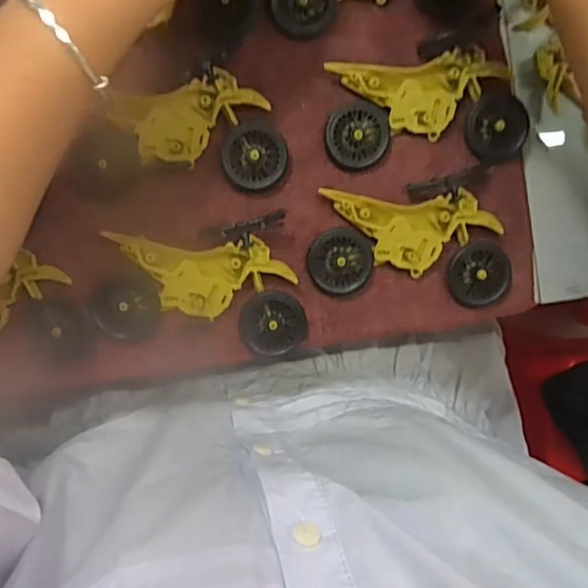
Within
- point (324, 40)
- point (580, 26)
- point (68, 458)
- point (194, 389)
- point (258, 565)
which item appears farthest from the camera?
point (194, 389)

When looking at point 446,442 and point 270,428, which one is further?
point 270,428

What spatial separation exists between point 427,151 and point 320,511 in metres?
0.214

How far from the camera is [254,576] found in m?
0.215

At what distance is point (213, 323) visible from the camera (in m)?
0.328

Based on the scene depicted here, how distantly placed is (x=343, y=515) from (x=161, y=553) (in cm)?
7.5

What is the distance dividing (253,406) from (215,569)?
0.521ft

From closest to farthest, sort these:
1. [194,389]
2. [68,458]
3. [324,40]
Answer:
1. [68,458]
2. [324,40]
3. [194,389]

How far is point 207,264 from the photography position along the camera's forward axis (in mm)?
328

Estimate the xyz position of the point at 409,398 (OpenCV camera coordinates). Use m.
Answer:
(0.075, 0.068, 0.376)

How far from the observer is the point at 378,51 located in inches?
13.28

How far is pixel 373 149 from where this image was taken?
336 millimetres

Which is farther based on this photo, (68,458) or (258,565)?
(68,458)

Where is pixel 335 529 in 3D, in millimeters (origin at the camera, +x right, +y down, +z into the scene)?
(17, 96, 236)

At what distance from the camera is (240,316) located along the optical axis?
0.329 meters

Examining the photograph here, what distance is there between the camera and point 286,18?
328 millimetres

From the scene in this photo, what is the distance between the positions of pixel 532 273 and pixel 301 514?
215mm

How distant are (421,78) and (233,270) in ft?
0.508

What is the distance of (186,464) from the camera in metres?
0.290

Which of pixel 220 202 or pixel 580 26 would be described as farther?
pixel 220 202

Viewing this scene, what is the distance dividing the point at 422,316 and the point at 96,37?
227 mm

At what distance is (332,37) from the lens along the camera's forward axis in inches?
13.21

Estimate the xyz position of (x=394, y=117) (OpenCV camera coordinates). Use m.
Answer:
(0.058, -0.102, 0.336)
